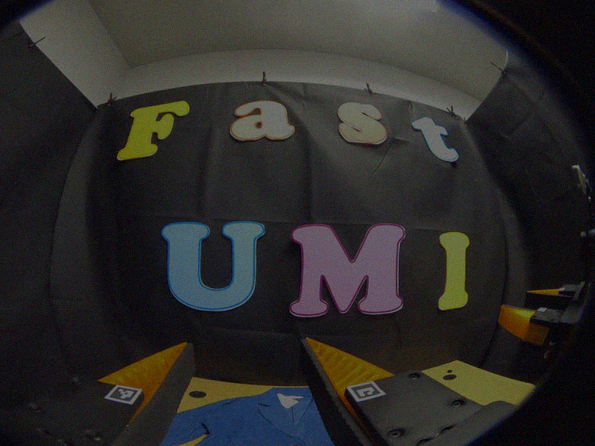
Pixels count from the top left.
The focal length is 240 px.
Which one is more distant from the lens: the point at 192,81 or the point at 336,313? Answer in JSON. {"result": "point at 192,81"}
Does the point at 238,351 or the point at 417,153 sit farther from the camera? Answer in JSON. {"result": "point at 417,153"}
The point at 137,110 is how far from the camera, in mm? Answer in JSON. {"result_mm": 787}
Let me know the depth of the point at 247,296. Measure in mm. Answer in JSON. {"result_mm": 670}
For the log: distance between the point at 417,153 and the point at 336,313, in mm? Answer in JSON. {"result_mm": 695}
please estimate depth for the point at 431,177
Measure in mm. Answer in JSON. {"result_mm": 764}
